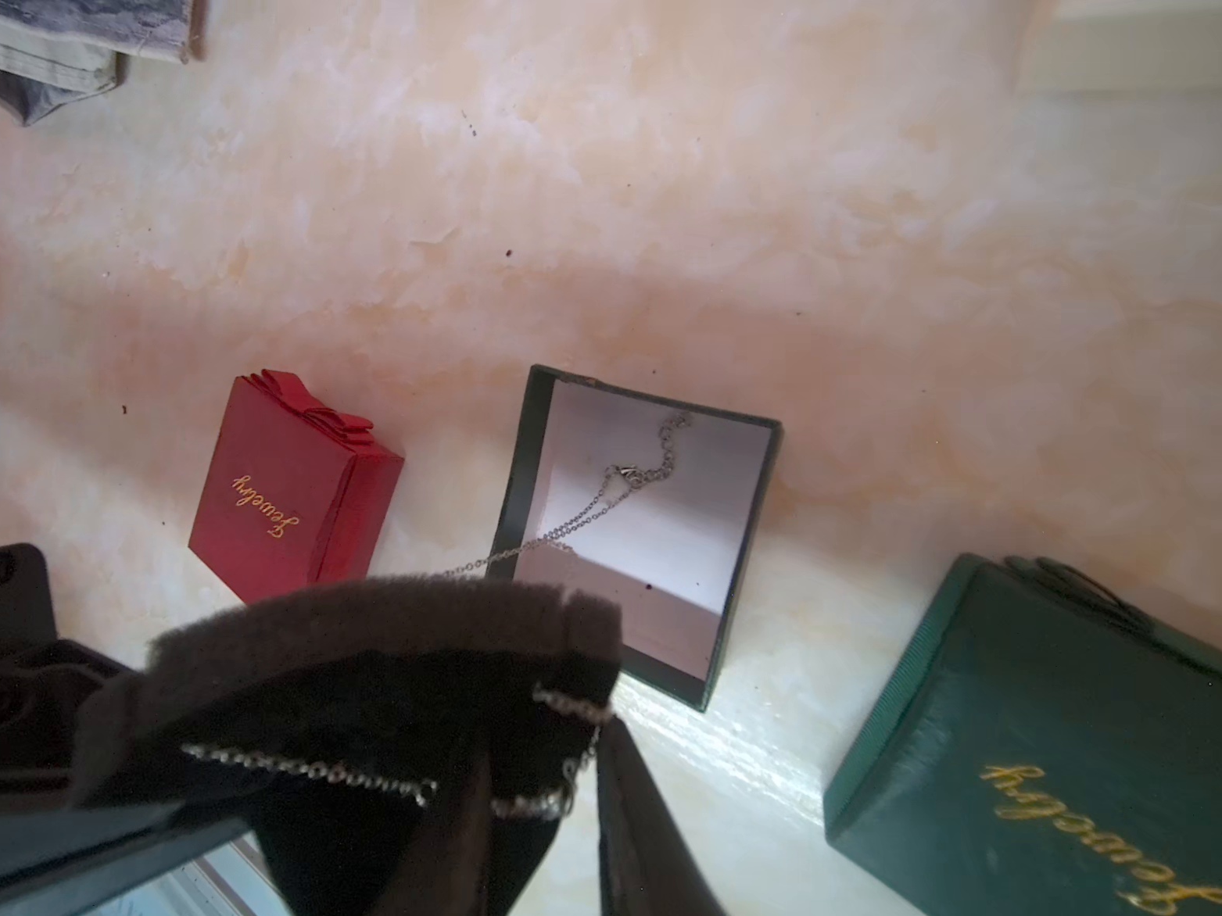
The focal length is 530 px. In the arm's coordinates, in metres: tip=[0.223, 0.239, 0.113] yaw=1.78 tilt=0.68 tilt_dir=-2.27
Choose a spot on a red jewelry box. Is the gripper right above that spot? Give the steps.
Red jewelry box: at (298, 486)
Spot straight below the gripper: (667, 623)
Error right in the image ≈ -0.146 m
Error up in the image ≈ 0.044 m
Image right, in the arm's axes = (cos(yaw), sin(yaw)) = (cos(1.78), sin(1.78)) = (-0.208, 0.978)
Image up, in the arm's axes = (-sin(yaw), cos(yaw)) = (-0.978, -0.208)
Move = error right · image right + error up · image up = -0.146 · (-0.208, 0.978) + 0.044 · (-0.978, -0.208) = (-0.013, -0.152) m
New position = tip + move = (0.223, 0.239) + (-0.013, -0.152) = (0.210, 0.087) m
Distance to move = √((-0.013)² + (-0.152)²) = 0.153 m
Lined up (within 0.02 m)? 0.153 ≥ 0.02, so no
